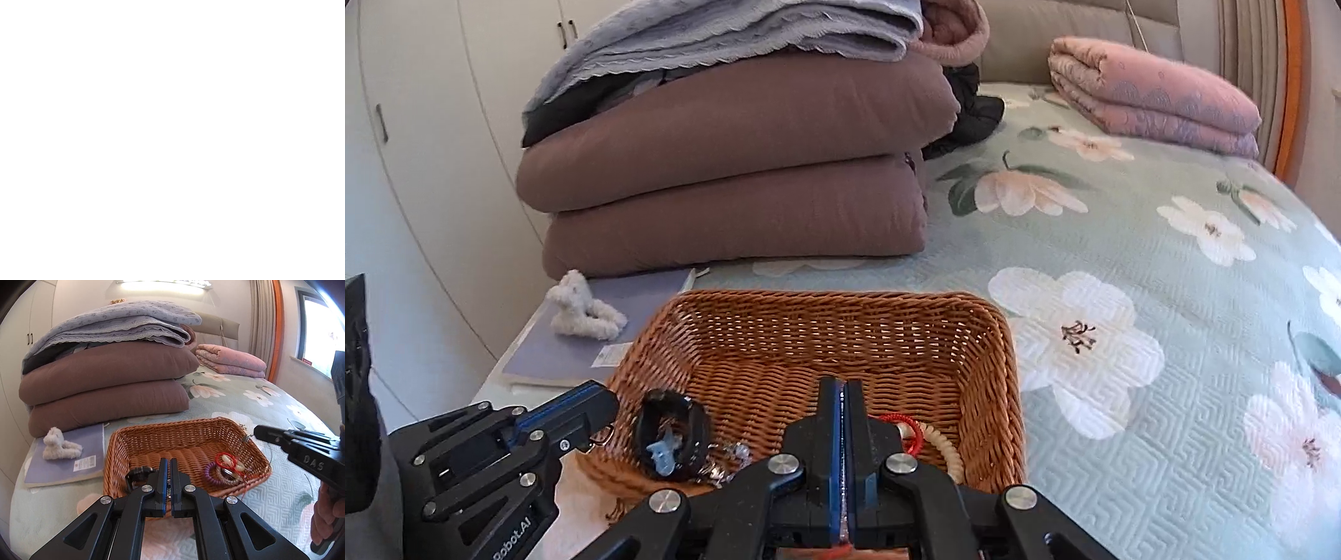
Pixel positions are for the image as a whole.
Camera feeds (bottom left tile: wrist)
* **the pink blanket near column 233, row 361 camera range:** 90.9 centimetres
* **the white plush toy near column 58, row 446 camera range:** 22.8 centimetres
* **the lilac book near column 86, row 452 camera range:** 27.2 centimetres
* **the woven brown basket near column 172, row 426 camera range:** 29.1 centimetres
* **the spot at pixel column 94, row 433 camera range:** 32.9 centimetres
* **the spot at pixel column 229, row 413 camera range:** 45.7 centimetres
